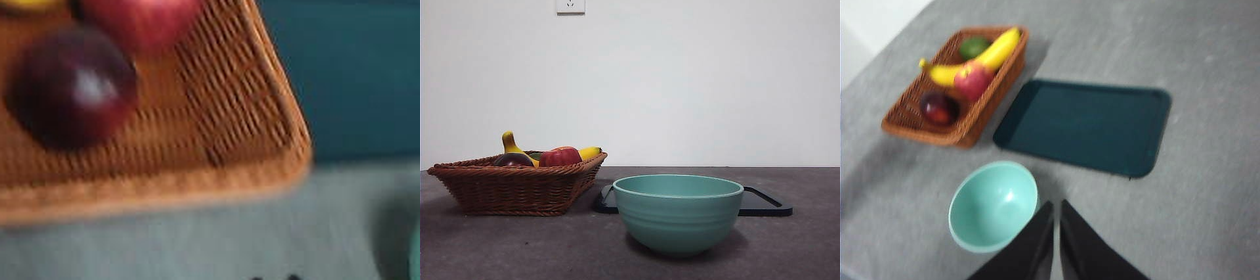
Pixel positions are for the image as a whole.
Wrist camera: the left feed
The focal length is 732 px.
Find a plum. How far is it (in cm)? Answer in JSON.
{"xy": [76, 84], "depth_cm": 34.6}
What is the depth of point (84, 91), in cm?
34.6
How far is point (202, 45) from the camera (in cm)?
44.1
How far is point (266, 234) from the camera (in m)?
0.418
